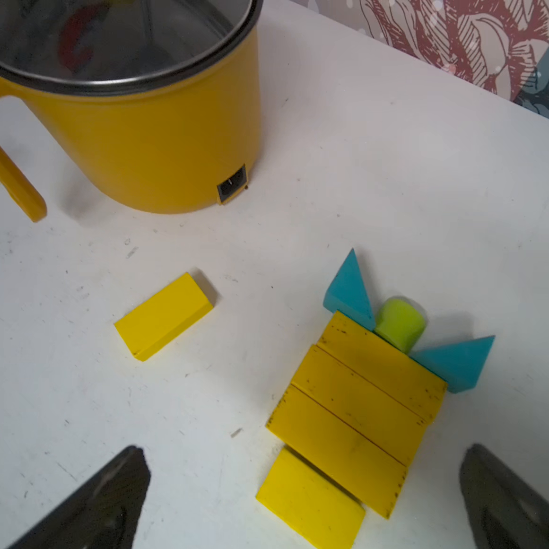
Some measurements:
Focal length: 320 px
**Does the green cube seen at (x=398, y=324) measure less than 2.9 inches from side to side?
Options: Yes | No**
Yes

**How far is the green cube seen at (x=398, y=324) away from the yellow carrot seen at (x=358, y=393)?
Options: 8 inches | 4 inches | 2 inches | 15 inches**
2 inches

